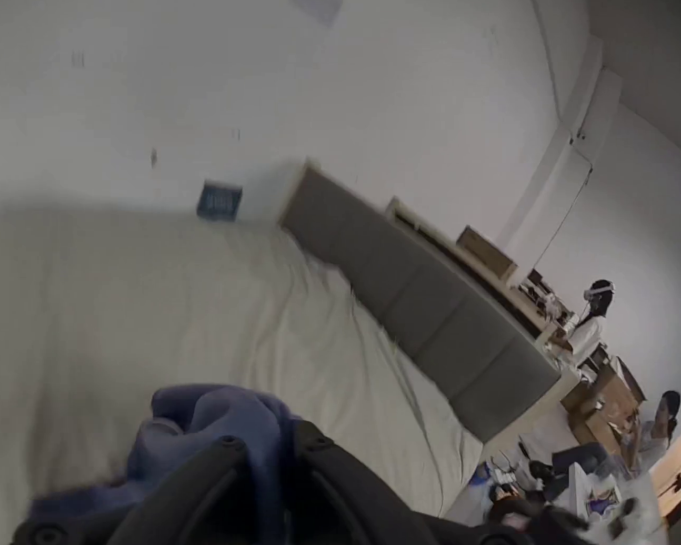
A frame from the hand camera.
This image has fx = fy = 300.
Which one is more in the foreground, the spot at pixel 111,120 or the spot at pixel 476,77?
The spot at pixel 111,120 is closer.

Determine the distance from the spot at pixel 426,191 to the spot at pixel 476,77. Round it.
~94 cm

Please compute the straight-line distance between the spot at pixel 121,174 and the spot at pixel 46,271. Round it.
Around 49 cm.

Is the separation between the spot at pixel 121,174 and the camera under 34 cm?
no

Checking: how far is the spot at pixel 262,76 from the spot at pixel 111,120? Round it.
Just about 53 cm.

